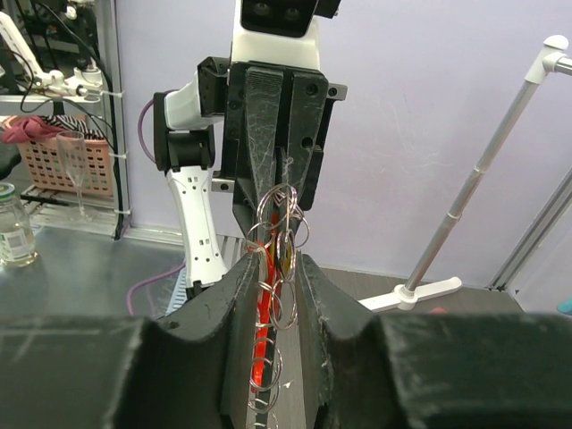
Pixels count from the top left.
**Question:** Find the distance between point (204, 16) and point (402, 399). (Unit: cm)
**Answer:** It comes to 71 centimeters.

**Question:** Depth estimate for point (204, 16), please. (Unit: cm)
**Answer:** I'd say 62 centimeters.

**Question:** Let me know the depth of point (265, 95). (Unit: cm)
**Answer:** 21 centimeters.

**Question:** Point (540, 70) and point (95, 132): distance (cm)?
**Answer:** 87 centimeters

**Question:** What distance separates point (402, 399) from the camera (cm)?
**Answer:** About 3 centimeters.

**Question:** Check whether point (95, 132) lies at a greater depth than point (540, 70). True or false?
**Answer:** True

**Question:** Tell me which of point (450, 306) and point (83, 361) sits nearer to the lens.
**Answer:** Pretty sure it's point (83, 361).

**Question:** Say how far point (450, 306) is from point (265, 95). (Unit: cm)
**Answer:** Around 81 centimeters.

